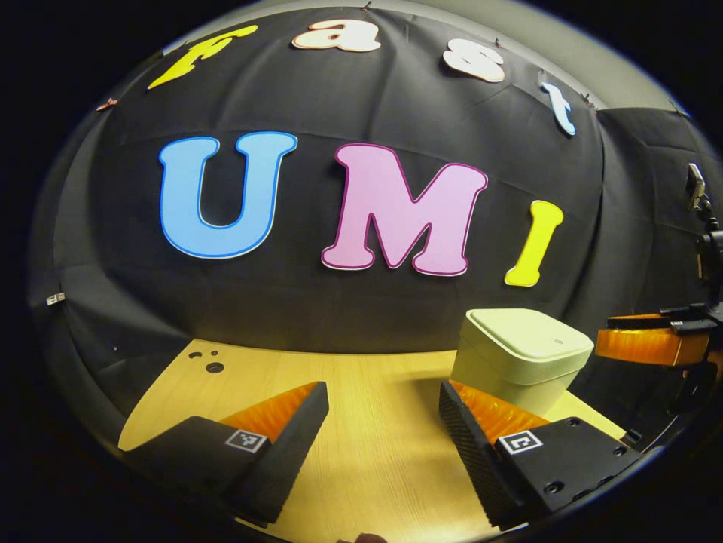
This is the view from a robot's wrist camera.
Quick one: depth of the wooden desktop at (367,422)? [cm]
Approx. 41.2 centimeters.
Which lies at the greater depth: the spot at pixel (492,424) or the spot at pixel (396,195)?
The spot at pixel (396,195).
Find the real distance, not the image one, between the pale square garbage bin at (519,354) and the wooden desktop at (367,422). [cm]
Approx. 34.5 centimeters.
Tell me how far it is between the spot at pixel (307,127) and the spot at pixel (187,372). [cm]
Approx. 73.1 centimeters.
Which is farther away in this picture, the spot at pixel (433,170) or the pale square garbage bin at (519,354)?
The spot at pixel (433,170).
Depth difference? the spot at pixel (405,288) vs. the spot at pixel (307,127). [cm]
Approx. 17.2 centimeters.
